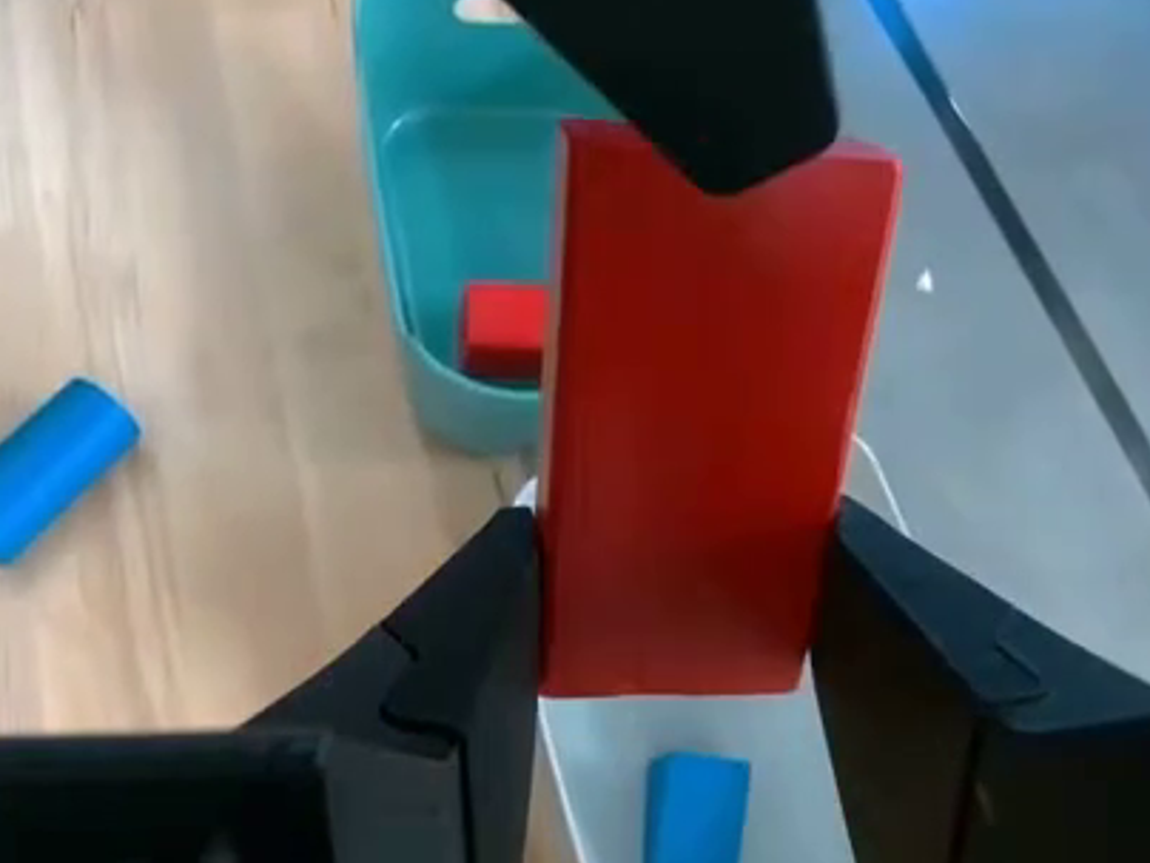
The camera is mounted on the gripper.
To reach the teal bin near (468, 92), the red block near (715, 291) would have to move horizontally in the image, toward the left.
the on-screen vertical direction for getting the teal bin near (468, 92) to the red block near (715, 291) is down
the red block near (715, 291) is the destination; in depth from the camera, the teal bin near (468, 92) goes closer
